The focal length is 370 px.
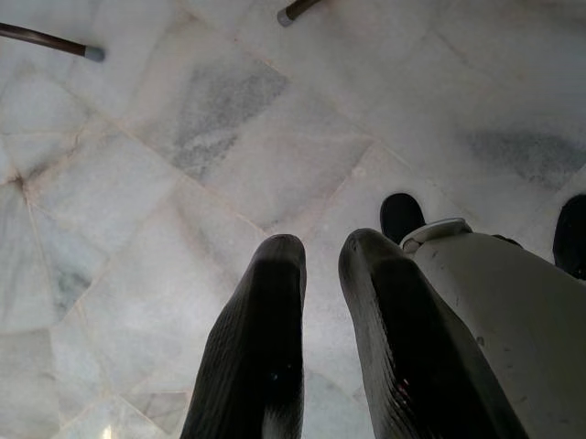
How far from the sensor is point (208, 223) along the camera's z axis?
2.328ft

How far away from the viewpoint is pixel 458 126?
24.26 inches

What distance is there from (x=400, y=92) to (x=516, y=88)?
0.182 m

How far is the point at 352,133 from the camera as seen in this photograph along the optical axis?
0.648 m

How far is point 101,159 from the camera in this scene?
747mm

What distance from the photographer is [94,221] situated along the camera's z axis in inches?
29.93

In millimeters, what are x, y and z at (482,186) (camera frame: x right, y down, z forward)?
(311, -53, 616)

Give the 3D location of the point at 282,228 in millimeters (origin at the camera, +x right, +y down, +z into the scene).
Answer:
(-25, 18, 681)

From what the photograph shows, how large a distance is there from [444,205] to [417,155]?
0.097m

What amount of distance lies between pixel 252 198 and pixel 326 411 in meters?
0.414

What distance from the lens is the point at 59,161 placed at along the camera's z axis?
0.768 meters

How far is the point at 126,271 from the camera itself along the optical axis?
753 millimetres

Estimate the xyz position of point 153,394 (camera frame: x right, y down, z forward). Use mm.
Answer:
(-293, 363, 762)

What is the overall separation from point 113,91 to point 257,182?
34.8 cm

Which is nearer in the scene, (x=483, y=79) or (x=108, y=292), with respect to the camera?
(x=483, y=79)

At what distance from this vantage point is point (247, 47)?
67.0cm

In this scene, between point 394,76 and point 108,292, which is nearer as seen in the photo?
point 394,76

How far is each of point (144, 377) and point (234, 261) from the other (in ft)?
1.055

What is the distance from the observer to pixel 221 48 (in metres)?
0.680

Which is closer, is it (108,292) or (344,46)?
(344,46)

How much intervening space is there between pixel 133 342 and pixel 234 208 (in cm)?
35.7
